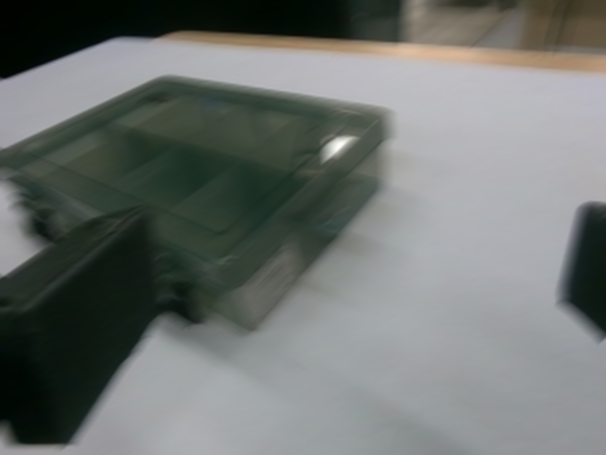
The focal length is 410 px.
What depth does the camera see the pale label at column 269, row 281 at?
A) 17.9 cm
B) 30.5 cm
A
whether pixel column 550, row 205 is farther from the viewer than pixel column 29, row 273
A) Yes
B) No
A
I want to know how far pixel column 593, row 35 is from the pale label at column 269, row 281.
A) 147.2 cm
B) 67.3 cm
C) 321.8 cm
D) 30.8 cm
A
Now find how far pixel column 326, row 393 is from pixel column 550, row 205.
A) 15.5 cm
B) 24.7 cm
A
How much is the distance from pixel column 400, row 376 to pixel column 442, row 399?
1.7 cm.
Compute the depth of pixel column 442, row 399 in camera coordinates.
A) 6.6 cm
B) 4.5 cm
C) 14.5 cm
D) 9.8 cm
C
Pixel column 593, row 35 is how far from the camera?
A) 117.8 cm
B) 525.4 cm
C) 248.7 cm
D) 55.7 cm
A
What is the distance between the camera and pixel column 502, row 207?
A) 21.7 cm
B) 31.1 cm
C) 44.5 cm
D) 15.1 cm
A
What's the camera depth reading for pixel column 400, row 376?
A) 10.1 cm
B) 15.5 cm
B
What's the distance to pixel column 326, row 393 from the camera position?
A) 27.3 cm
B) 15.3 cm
B
